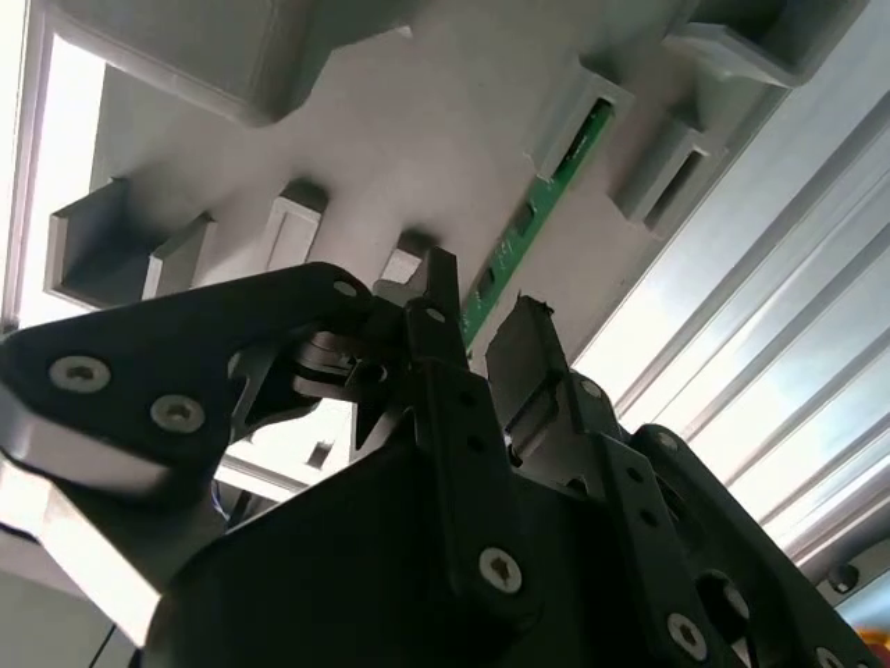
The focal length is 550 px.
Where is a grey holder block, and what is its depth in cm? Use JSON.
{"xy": [581, 86], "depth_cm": 17.5}
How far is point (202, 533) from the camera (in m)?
0.07
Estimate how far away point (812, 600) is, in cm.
9.1
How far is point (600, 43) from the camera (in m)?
0.18
